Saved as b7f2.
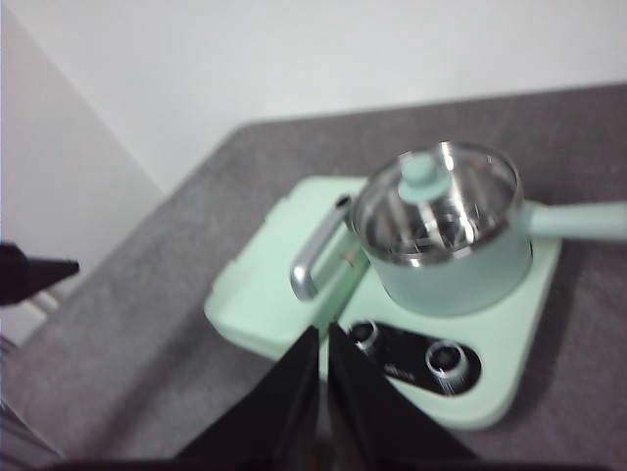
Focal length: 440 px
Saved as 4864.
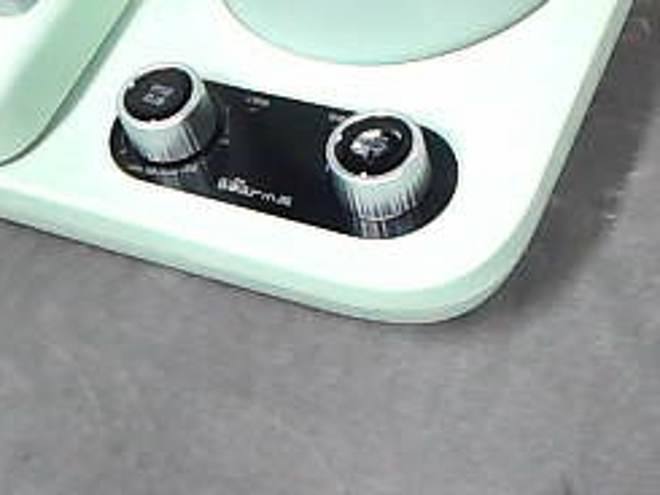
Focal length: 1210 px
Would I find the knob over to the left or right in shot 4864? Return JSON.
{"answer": "left"}
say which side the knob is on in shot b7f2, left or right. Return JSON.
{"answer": "right"}
